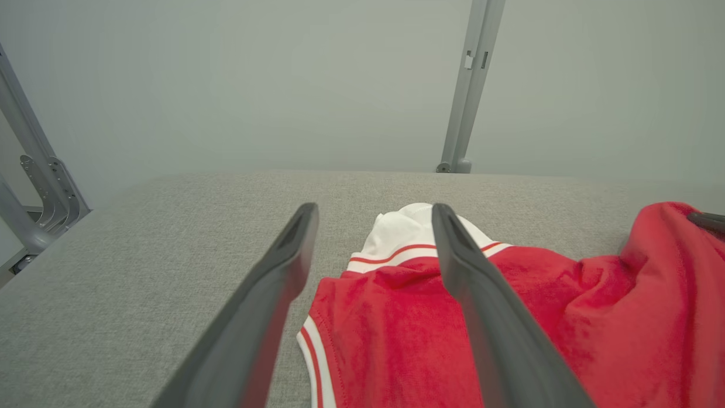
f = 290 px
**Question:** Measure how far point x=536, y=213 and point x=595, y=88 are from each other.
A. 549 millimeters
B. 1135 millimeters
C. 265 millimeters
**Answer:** A

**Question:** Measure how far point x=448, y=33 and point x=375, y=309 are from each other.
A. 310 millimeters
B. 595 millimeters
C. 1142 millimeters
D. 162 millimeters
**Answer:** B

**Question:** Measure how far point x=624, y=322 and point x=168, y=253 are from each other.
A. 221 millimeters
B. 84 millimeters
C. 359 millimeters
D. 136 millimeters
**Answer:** C

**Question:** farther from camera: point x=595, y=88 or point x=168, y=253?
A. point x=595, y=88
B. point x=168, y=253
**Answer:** A

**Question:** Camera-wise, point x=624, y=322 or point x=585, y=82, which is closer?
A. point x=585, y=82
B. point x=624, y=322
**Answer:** B

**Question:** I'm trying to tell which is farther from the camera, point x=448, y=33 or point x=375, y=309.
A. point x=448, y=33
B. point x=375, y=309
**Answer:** A

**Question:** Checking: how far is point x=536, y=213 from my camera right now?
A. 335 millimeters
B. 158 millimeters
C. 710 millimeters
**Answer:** A

